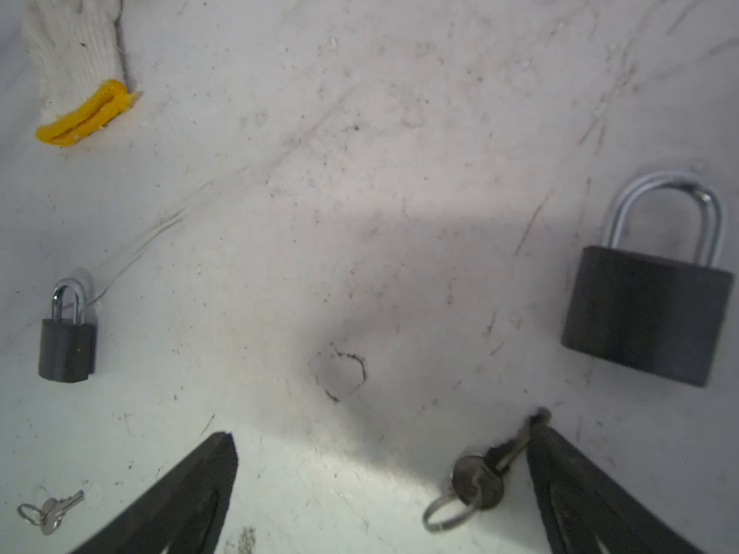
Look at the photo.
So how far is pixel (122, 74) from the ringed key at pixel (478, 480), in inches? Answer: about 9.6 inches
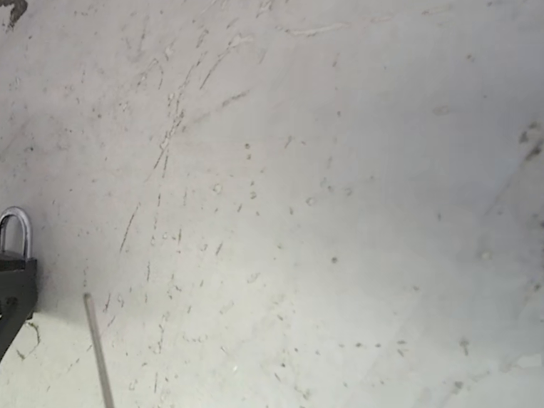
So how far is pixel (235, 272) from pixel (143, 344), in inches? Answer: about 2.0 inches
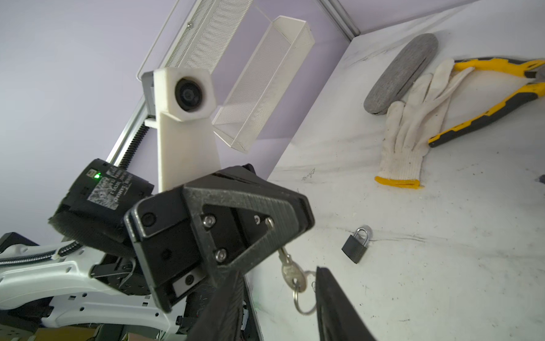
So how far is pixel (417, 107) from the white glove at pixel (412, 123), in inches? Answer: about 1.4 inches
